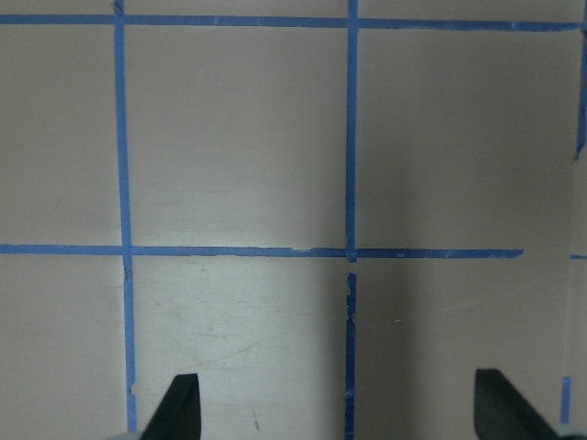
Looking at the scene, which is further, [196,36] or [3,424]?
[3,424]

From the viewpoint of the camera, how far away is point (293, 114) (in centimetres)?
47.2

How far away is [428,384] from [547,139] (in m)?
0.294

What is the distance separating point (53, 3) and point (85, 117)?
0.394 ft

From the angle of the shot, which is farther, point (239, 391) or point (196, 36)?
point (239, 391)

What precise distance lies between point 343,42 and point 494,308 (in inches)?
12.95

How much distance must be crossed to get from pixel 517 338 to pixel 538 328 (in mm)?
25

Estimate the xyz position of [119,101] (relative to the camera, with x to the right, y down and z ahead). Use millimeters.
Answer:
(-182, -125, 472)

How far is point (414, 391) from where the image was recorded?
496mm

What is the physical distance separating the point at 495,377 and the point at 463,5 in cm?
43.9

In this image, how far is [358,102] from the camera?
470 millimetres

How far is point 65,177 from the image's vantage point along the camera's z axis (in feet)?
1.571

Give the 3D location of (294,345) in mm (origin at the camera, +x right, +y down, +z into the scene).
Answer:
(2, 138, 493)

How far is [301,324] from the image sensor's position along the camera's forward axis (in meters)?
0.491

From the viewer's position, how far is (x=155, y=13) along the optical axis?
0.464 meters

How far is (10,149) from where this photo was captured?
18.78 inches

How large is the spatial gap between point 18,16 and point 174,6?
162 millimetres

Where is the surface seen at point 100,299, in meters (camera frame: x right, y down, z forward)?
(-0.210, 0.086, 0.490)

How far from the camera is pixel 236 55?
1.532ft

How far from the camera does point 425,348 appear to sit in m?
0.492
